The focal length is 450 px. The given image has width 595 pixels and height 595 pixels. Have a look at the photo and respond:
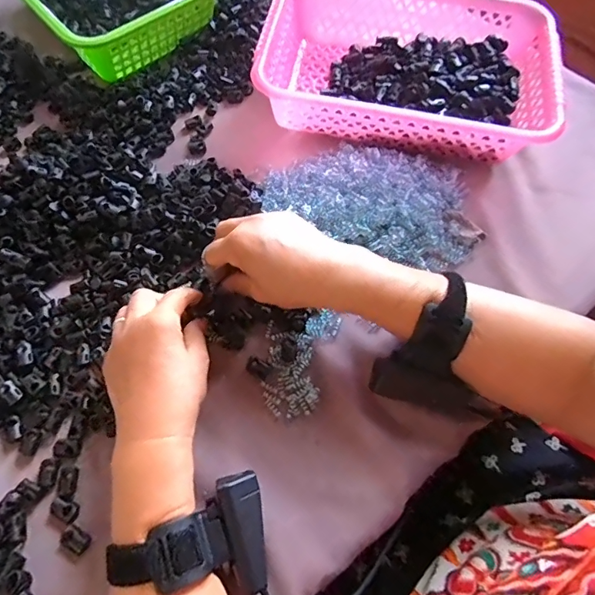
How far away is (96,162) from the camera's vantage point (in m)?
0.455

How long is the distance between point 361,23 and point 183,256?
0.386m

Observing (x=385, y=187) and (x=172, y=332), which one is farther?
(x=385, y=187)

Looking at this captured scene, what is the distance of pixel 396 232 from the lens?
1.455ft

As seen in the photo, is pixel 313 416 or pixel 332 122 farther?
pixel 332 122

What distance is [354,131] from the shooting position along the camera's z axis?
485mm

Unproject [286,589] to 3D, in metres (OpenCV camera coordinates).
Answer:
(-0.009, 0.200, 0.327)

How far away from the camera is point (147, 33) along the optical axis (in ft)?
1.695

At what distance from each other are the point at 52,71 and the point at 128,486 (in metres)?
0.520

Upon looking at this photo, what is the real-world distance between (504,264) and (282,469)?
290 mm

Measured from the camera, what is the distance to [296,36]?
546mm

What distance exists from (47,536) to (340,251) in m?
0.306

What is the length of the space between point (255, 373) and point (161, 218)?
0.587 ft

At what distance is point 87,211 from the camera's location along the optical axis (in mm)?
433

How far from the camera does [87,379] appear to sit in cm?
37.9

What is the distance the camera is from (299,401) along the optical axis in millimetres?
384

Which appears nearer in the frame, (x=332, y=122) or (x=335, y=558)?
(x=335, y=558)

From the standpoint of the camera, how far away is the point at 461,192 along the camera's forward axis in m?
0.490

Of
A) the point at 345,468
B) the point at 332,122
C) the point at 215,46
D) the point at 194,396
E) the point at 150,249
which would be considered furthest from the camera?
the point at 215,46

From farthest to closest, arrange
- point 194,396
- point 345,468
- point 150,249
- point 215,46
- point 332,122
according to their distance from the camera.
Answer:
1. point 215,46
2. point 332,122
3. point 150,249
4. point 345,468
5. point 194,396

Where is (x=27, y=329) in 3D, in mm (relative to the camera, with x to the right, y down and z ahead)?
(-243, 28, 390)

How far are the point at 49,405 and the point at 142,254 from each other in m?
0.153

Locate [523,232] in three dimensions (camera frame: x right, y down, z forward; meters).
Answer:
(0.228, -0.068, 0.477)
